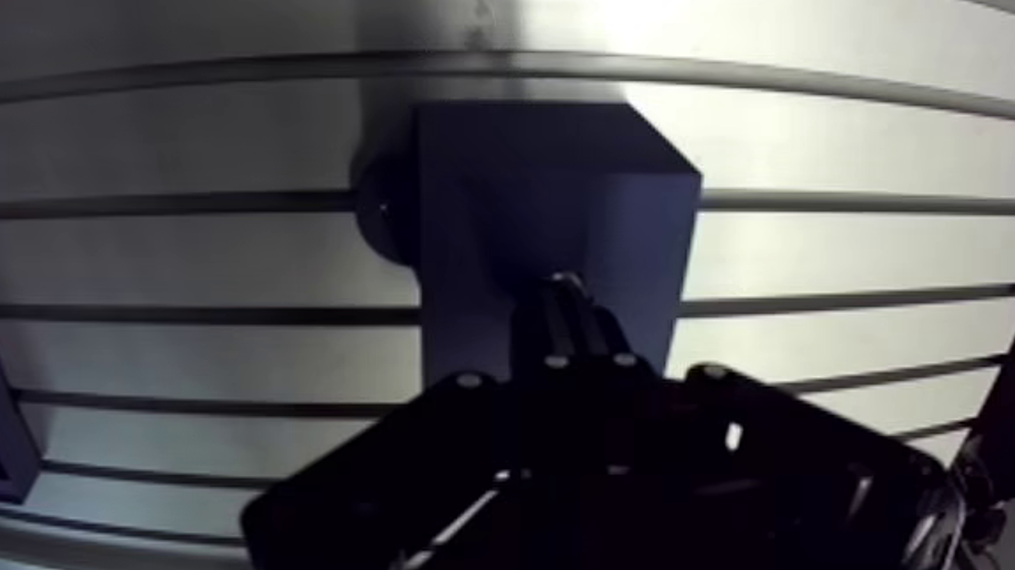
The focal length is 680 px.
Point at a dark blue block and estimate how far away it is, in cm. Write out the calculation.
Position in the image: (556, 186)
Edge pixels: (420, 242), (688, 239)
Apparent size = √((688 − 420)² + (242 − 239)²) = 268 px
Actual size ≈ 7.3 cm
Distance from the camera = focal length × actual size ÷ apparent size = 680 × 7.3 ÷ 268 = 18.5 cm
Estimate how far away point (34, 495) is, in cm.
32.0
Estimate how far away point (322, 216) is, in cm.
24.6
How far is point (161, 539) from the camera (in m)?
0.337
